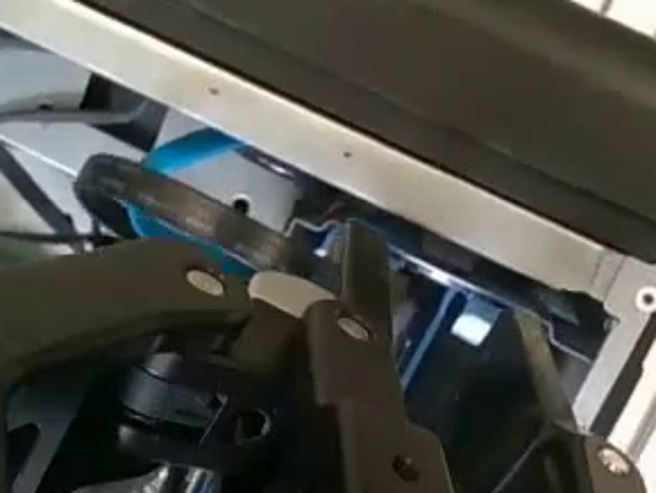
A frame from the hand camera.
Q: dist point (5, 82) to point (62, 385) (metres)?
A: Going straight from point (5, 82) to point (62, 385) covers 0.192 m.
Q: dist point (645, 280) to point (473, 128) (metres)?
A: Going straight from point (645, 280) to point (473, 128) covers 0.043 m.
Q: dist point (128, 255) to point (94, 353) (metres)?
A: Going straight from point (128, 255) to point (94, 353) covers 0.020 m.
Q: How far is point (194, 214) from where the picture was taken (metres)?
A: The picture puts point (194, 214) at a depth of 0.171 m.
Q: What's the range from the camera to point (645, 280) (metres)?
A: Point (645, 280) is at a depth of 0.163 m.
